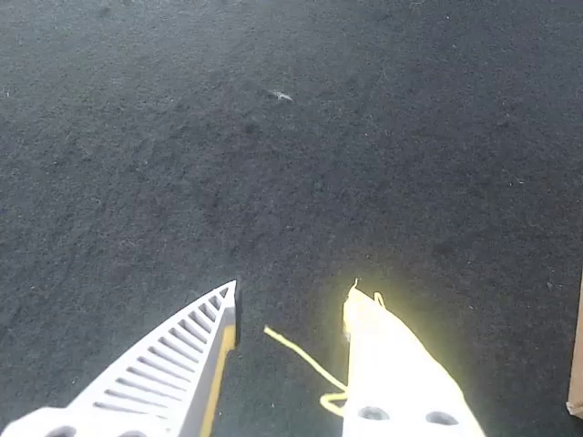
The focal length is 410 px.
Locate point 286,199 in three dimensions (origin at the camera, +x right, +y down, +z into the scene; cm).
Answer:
(0.3, -0.7, 22.7)

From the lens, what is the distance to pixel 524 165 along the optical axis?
9.42 inches

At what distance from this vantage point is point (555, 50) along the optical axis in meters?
0.297

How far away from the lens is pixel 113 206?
22.7 cm

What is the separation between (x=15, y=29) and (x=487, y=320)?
0.376 metres

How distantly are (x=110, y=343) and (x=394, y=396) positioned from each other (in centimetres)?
14.4

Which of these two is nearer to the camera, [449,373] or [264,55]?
[449,373]

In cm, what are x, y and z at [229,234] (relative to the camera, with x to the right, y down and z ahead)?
(-2.7, 1.1, 21.6)

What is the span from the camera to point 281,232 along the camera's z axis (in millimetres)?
216

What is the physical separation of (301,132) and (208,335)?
0.173 metres

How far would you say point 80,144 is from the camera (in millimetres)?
252

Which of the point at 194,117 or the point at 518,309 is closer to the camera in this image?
the point at 518,309

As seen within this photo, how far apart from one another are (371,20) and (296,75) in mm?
86

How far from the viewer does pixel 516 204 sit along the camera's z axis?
0.225 meters

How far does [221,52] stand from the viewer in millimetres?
299

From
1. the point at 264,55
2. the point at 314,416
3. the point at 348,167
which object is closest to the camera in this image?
the point at 314,416

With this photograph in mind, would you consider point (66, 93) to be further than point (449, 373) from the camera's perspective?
Yes

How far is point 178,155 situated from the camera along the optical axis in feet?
0.808

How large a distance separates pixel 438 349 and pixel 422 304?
2.1 cm

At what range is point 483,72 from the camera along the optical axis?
28.4cm

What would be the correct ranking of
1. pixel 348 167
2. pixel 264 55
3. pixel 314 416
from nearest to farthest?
pixel 314 416, pixel 348 167, pixel 264 55

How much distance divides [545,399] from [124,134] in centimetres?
25.6

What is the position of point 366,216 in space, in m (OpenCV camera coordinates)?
(0.046, 0.002, 0.221)
